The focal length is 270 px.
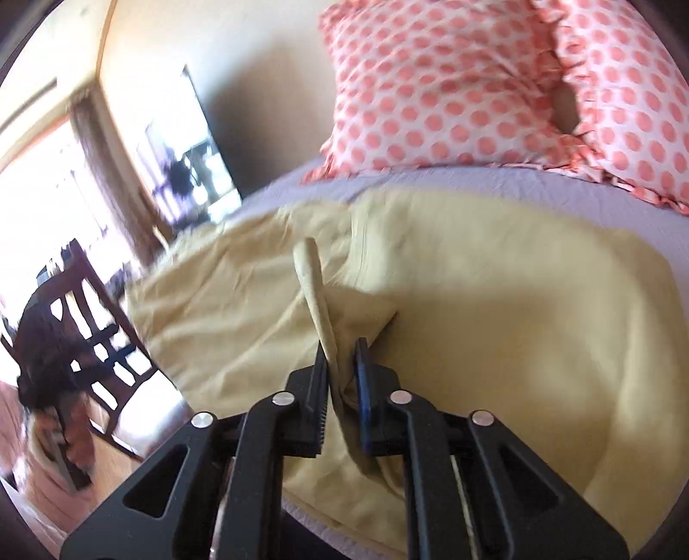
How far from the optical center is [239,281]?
0.858ft

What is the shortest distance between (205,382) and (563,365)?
0.243 metres

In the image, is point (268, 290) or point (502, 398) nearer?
point (502, 398)

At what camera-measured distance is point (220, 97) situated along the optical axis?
758mm

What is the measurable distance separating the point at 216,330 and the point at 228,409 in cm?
8.7

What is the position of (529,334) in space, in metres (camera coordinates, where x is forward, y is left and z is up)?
(0.126, -0.109, -0.031)

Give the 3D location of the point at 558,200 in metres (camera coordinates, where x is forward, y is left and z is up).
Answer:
(0.216, -0.241, 0.090)

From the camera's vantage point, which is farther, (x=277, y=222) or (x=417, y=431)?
(x=277, y=222)

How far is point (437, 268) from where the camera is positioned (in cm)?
18.1

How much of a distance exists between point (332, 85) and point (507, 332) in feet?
2.276

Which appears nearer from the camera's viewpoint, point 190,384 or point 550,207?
point 190,384

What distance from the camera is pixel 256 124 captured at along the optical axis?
787mm

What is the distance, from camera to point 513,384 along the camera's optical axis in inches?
4.36

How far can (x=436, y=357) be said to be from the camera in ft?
0.460

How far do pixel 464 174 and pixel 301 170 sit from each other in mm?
411

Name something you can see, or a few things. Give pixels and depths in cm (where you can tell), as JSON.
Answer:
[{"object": "pants", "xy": [495, 328], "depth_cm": 13.9}, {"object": "dark wooden chair", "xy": [85, 313]}]

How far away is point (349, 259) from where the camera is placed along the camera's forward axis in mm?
231

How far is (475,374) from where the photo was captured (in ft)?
0.407
